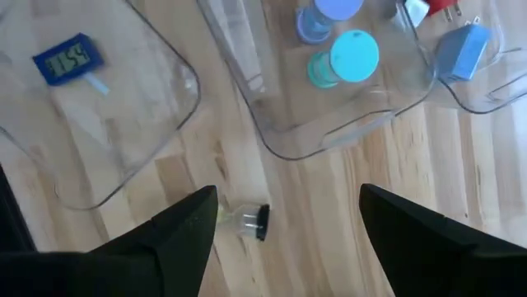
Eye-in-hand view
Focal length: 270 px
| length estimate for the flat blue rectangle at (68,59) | 2.6 in |
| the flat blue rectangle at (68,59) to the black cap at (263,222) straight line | 11.6 in |
